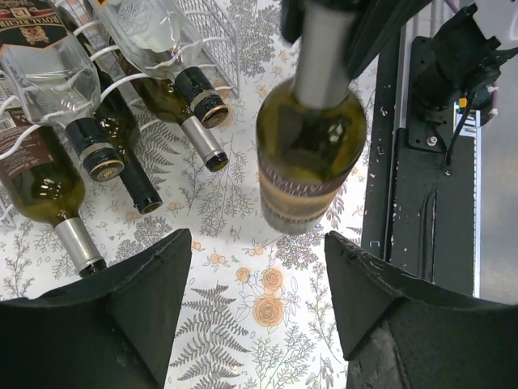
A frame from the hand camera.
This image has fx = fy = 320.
Q1. If this shot were printed on clear film and looked at from the front, would the wine bottle at <119, 125> appear on the right or left of the black label at <31, 23>?
A1. Right

Q2. Trading the positions of the black label at <31, 23> and the wine bottle at <119, 125>, which of them, the wine bottle at <119, 125> or the black label at <31, 23>, moves to the left?
A2. The wine bottle

